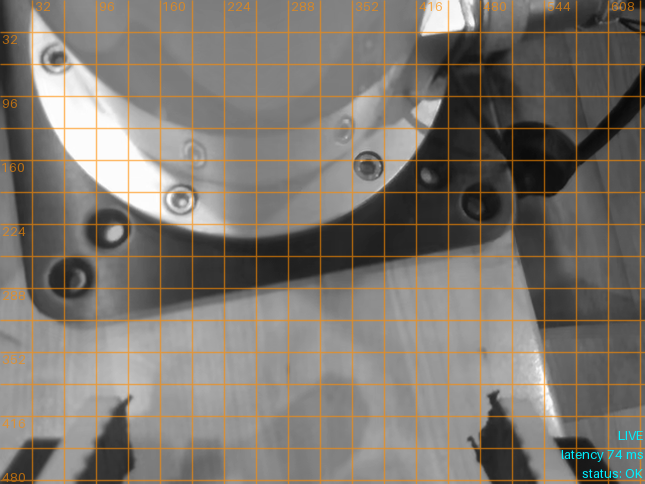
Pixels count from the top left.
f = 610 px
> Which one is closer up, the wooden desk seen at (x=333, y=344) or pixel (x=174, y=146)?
pixel (x=174, y=146)
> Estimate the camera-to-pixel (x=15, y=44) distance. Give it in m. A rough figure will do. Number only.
0.18
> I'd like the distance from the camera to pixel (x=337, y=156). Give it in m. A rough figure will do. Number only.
0.17
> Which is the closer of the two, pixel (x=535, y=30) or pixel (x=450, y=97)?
pixel (x=535, y=30)
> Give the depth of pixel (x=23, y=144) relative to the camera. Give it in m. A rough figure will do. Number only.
0.18
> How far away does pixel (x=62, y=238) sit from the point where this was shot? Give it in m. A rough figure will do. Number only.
0.18
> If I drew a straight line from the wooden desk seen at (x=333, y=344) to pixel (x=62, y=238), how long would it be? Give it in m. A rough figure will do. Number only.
0.08
